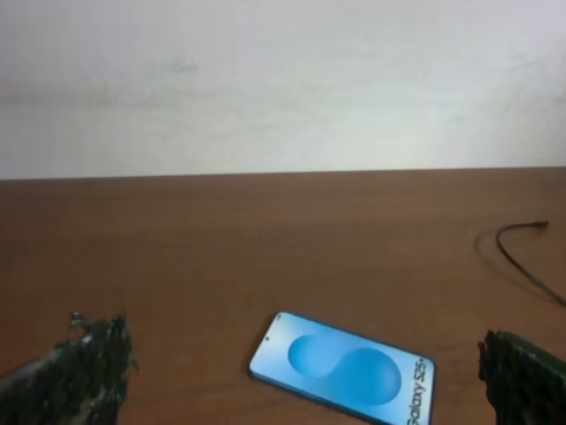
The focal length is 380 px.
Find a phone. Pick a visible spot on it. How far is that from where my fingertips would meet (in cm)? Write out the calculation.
Where the fingertips would meet: at (309, 348), depth: about 9.5 cm
Phone: at (357, 376), depth: about 33.7 cm
Forward = object depth - fingertip depth = 33.7 - 9.5 = 24.2 cm
Right of the fingertips: about 4.0 cm
Down from the fingertips: about 11.0 cm
Straight-line distance = sqrt(forward^2 + right^2 + down^2) = sqrt(24.2^2 + 4.0^2 + 11.0^2) = 26.9 cm
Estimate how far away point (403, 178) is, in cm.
67.9
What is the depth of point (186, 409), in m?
0.31
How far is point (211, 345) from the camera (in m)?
0.36
